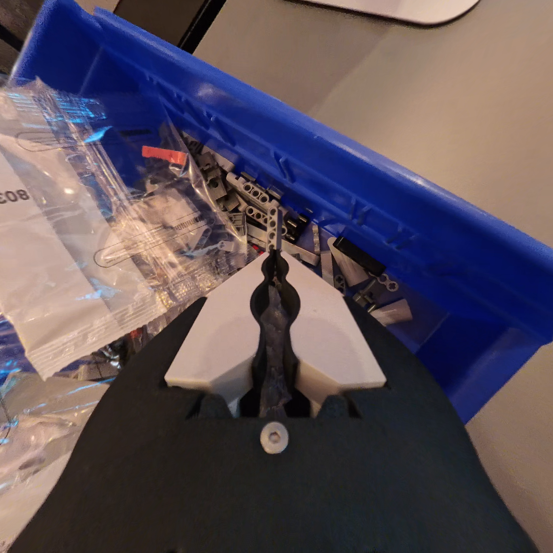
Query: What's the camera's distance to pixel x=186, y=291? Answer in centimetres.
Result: 14.4 centimetres
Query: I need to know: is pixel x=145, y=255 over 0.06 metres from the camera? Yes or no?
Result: yes
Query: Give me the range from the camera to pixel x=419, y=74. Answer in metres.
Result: 0.166 metres
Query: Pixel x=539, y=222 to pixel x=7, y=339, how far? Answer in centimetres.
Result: 29.2 centimetres
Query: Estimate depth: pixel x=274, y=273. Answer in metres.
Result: 0.129 metres
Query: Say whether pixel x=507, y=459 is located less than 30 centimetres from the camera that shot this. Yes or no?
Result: yes
